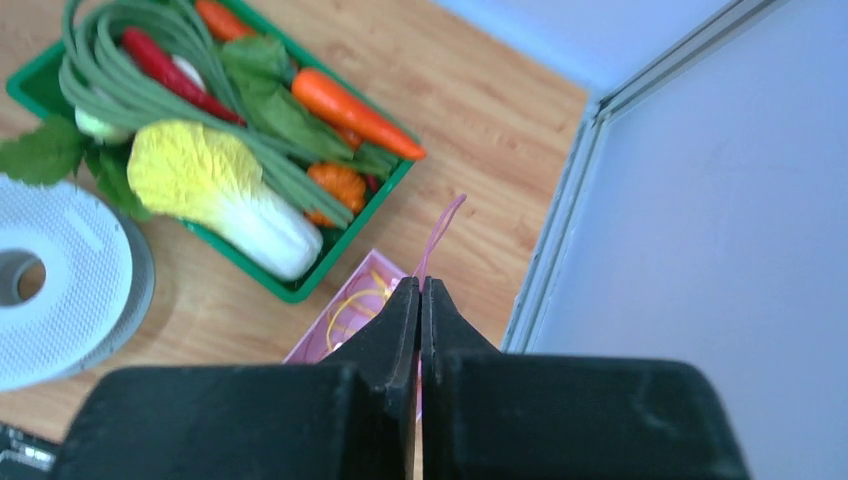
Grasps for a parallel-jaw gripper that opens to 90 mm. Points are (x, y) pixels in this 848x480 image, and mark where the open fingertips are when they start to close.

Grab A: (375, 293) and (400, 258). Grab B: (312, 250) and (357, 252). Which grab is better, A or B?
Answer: A

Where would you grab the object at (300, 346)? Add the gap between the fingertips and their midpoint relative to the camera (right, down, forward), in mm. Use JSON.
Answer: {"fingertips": [[317, 287], [348, 313]], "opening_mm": 45, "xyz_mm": [-98, 71, 486]}

